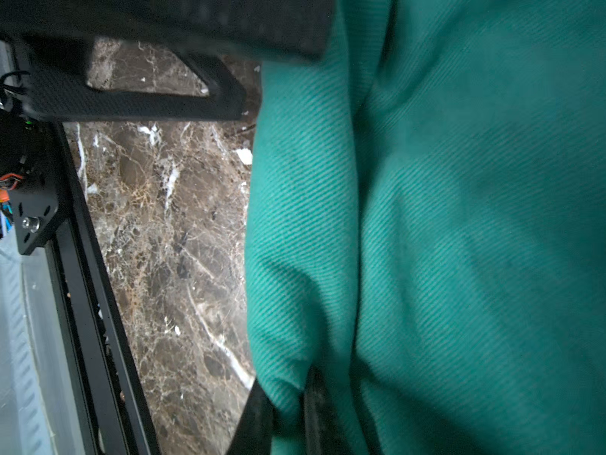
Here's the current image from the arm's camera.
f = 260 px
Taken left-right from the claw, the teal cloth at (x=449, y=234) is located 55 mm to the right.
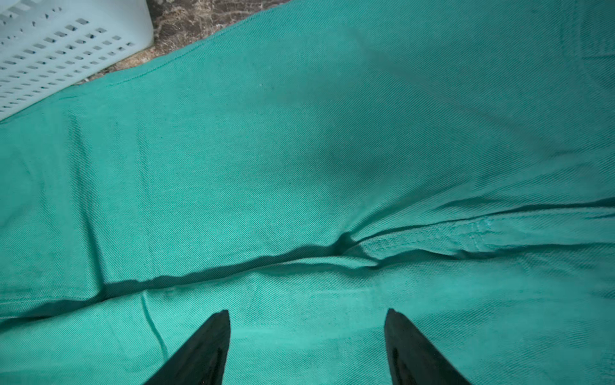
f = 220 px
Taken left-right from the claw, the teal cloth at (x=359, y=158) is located 46 mm to the right.
